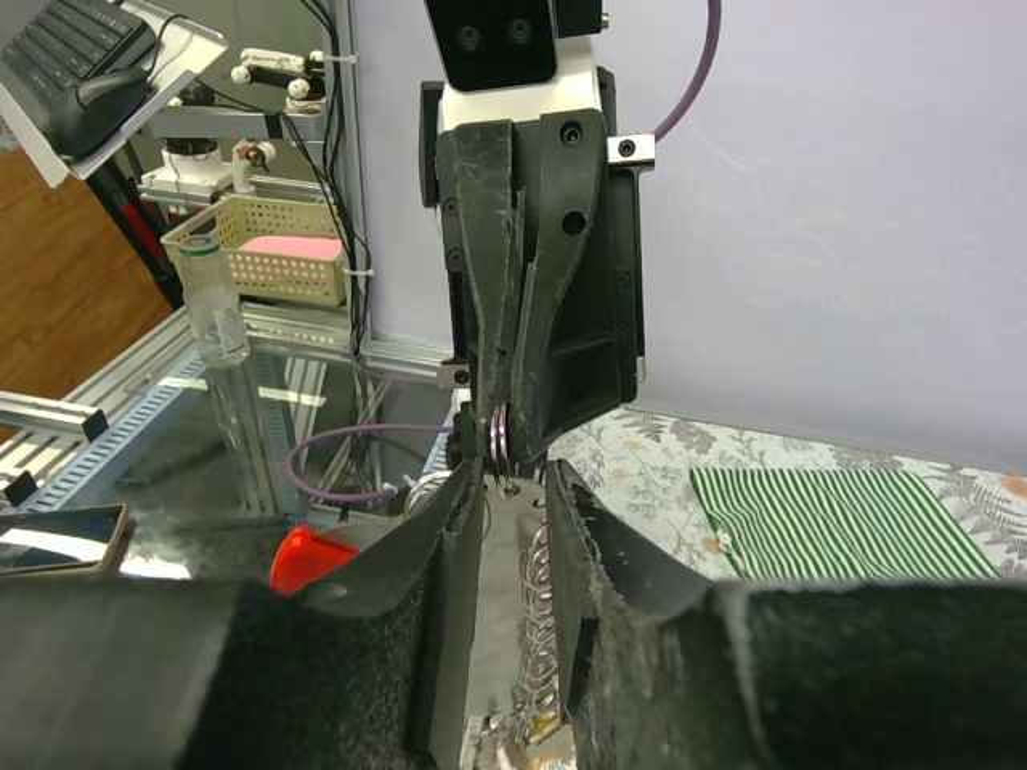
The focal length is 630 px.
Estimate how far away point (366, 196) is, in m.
0.80
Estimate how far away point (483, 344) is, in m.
0.17
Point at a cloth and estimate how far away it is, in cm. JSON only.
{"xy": [787, 525], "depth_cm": 67.4}
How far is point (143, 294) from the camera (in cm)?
233.8
